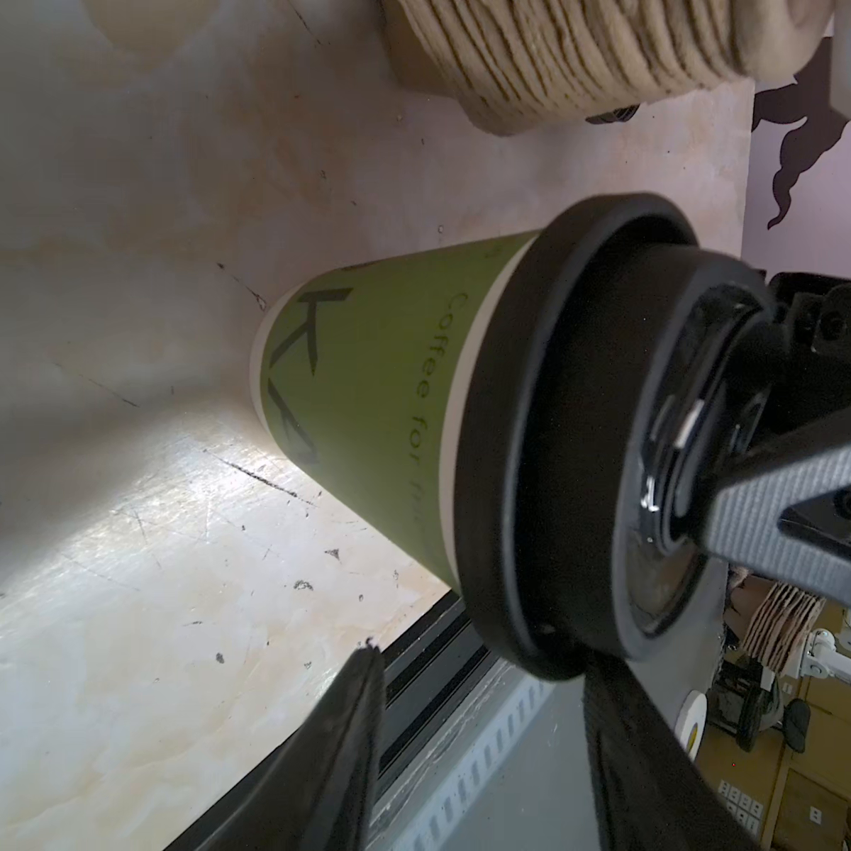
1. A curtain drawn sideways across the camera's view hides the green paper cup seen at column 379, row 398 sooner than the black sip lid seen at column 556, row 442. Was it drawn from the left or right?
left
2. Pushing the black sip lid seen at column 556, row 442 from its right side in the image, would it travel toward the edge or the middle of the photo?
the middle
